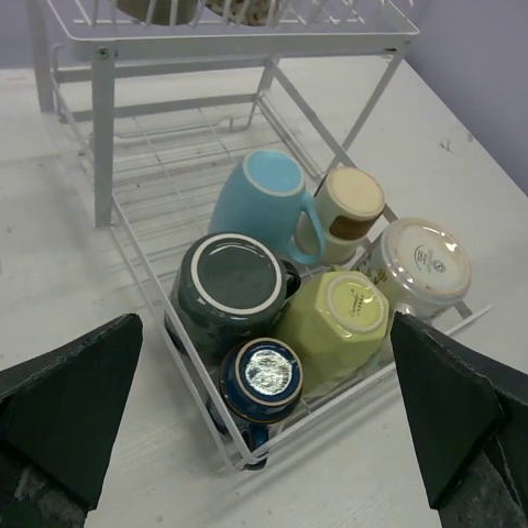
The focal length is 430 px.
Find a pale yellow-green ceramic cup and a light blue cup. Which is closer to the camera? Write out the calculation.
Pale yellow-green ceramic cup: at (333, 321), depth ~ 30.7 cm
Light blue cup: at (262, 200), depth ~ 36.0 cm
Compare the depths: 30.7 < 36.0
Closer: pale yellow-green ceramic cup
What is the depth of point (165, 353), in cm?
41.2
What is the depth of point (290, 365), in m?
0.31
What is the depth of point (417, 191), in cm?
66.7
